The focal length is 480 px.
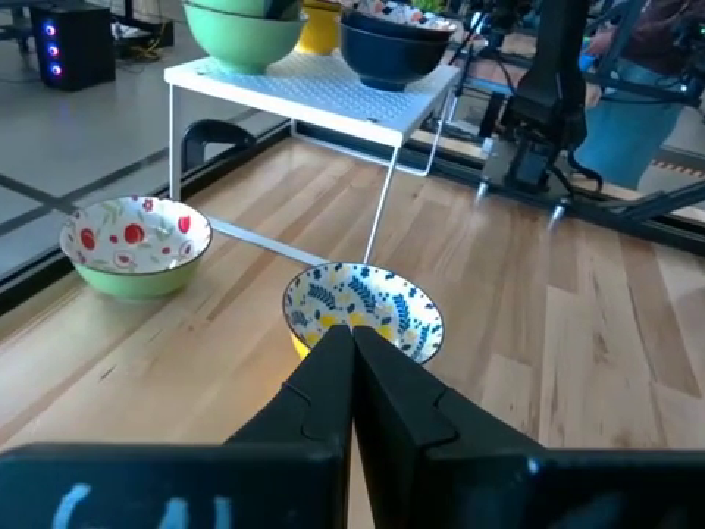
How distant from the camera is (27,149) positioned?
2328 mm

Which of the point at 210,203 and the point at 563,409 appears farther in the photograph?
the point at 210,203

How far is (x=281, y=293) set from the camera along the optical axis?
0.438 m

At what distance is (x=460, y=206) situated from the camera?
663mm

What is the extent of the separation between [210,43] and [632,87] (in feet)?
5.313

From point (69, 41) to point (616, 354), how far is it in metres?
3.623

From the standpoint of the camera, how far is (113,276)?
0.333 meters

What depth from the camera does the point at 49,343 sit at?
0.336 meters

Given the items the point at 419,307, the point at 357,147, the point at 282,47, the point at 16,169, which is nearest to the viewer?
the point at 419,307

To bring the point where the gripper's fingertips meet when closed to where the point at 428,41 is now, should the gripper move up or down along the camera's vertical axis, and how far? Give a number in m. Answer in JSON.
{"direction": "up", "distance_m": 0.222}

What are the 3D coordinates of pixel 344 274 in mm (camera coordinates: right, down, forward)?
(-8, 8, 399)

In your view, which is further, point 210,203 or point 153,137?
point 153,137

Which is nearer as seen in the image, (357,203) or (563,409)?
(563,409)

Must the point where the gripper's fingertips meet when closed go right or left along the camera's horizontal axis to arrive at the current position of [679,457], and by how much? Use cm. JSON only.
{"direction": "right", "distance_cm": 2.3}

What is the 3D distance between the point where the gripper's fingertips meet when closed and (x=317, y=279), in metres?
0.279

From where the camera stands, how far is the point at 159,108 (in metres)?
3.114

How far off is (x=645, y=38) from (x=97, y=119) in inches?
108.69

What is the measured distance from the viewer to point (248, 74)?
450 millimetres

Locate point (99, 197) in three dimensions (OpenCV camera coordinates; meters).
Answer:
(-1.151, -0.304, 2.071)

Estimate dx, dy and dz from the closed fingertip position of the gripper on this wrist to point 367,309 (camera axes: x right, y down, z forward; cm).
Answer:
(1.1, 1.8, 29.6)

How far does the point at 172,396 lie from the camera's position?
32.2 centimetres

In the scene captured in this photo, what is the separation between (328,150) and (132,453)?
738 mm

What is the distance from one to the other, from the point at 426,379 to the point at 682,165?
12.972 feet

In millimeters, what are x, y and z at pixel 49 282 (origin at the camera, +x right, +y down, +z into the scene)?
(-257, 16, 382)

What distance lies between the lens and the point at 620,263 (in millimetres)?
612

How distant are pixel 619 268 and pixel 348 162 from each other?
384 mm

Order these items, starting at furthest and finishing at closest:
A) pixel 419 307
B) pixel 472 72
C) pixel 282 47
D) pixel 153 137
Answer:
pixel 153 137, pixel 472 72, pixel 282 47, pixel 419 307
